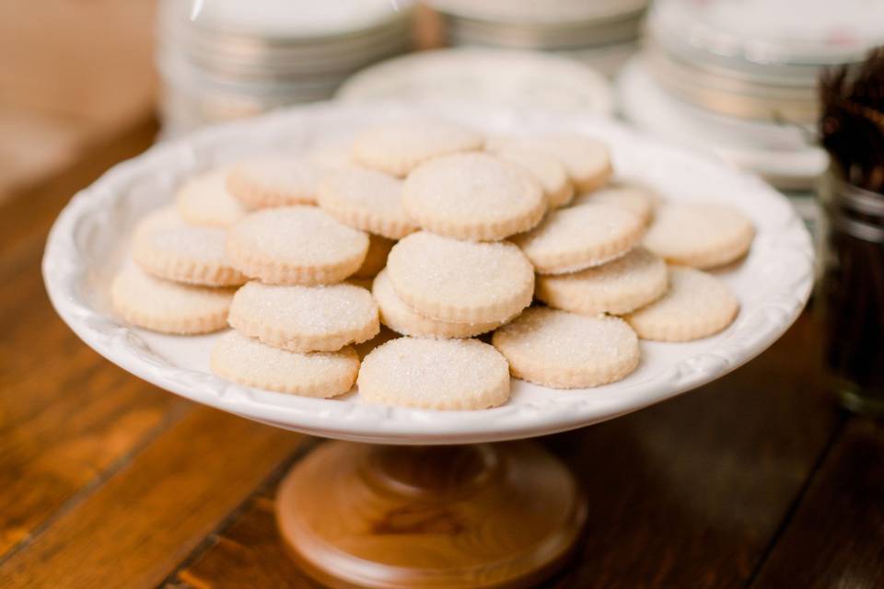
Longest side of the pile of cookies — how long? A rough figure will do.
0.24 meters
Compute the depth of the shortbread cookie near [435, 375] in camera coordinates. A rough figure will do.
0.51 meters
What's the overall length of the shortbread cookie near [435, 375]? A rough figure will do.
0.05 meters
